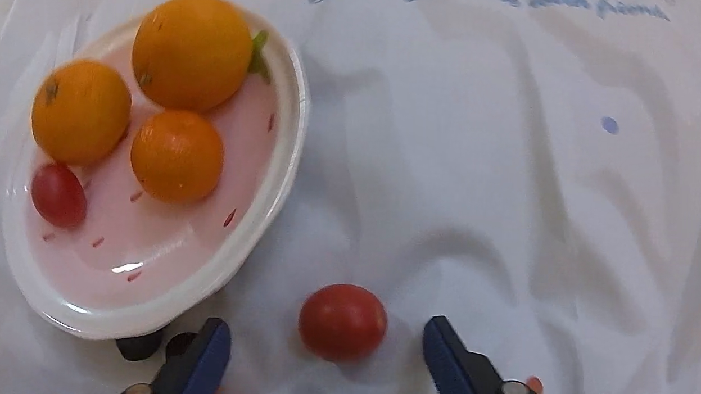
nearest pick (the plate, the white printed cloth): white printed cloth
object width the red fruit at (342, 325) (cm): 3
camera-to-red fruit at (342, 325) distance (cm): 11
